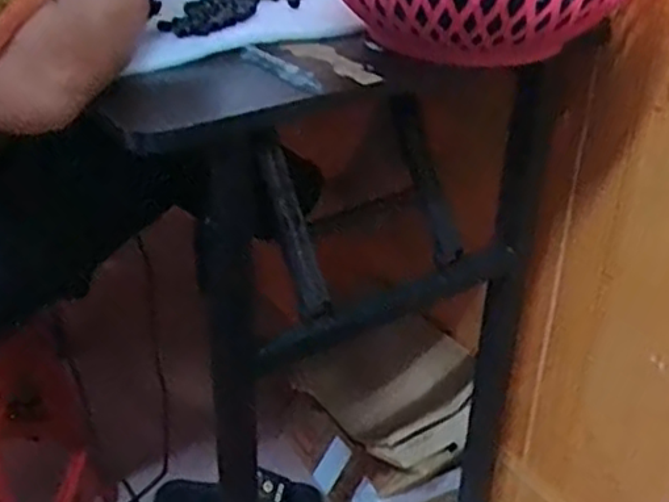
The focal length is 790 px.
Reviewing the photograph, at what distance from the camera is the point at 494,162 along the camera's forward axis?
82.1cm

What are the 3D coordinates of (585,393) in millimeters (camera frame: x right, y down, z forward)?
(302, 172, 978)

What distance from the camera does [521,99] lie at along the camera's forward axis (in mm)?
783

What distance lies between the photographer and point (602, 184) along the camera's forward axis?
845 mm

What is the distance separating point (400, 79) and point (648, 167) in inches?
10.37

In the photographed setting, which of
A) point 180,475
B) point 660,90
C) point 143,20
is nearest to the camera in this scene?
point 143,20

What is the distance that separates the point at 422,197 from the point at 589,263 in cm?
21.3

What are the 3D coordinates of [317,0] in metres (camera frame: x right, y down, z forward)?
(-0.018, -0.259, 0.807)

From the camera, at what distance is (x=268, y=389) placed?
1.15m

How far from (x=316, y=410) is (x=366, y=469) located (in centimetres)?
11.5

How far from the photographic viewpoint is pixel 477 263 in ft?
2.78

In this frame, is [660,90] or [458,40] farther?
[660,90]

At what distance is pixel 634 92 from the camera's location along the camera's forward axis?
2.549 ft

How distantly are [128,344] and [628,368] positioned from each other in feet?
2.06

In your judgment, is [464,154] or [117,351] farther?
[117,351]

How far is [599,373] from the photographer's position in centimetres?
94.8

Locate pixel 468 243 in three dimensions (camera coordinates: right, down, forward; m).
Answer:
(0.142, -0.008, 0.848)

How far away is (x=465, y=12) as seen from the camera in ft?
1.92

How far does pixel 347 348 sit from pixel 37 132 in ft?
2.19

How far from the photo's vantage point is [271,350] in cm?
73.3

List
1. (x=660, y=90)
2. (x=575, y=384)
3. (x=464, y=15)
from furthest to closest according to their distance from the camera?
(x=575, y=384) > (x=660, y=90) > (x=464, y=15)

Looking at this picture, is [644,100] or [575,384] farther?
[575,384]

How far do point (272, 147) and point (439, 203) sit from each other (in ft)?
0.75
